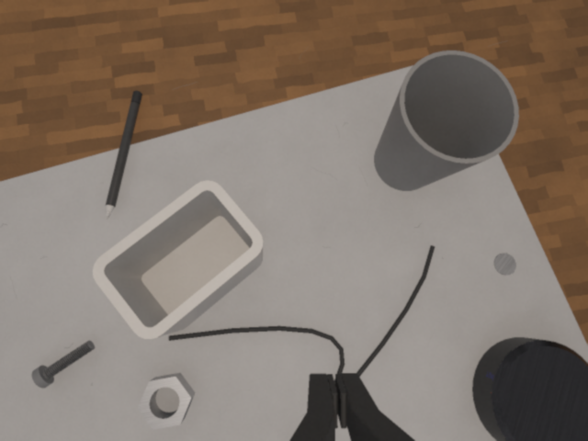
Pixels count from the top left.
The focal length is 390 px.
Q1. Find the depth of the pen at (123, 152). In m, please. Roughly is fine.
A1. Its depth is about 0.32 m.

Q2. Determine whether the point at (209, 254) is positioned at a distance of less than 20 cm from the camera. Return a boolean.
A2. false

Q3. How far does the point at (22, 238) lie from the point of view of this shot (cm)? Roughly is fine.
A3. Close to 31 cm.

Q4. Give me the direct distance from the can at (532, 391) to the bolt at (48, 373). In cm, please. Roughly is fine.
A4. That's roughly 34 cm.

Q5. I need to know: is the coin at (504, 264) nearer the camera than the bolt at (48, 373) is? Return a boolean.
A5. false

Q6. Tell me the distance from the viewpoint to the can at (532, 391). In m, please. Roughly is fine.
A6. I'd estimate 0.28 m.

